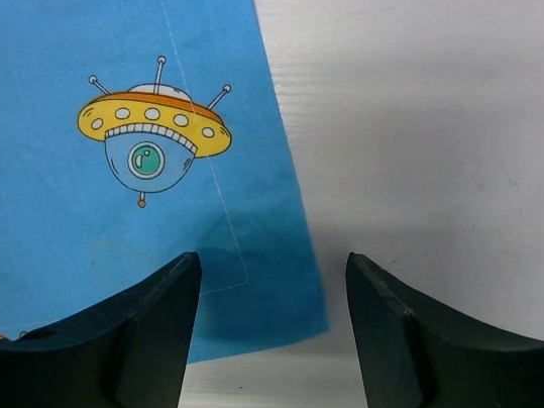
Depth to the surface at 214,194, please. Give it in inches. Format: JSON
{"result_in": 5.9}
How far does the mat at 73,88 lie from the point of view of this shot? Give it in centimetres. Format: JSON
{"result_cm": 14.8}
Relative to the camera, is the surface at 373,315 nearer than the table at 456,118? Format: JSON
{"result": true}
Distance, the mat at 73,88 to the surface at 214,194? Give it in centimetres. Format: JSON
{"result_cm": 6.6}
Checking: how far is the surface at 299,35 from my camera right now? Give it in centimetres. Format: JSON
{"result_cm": 13.9}
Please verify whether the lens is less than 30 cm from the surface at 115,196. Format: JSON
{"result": true}
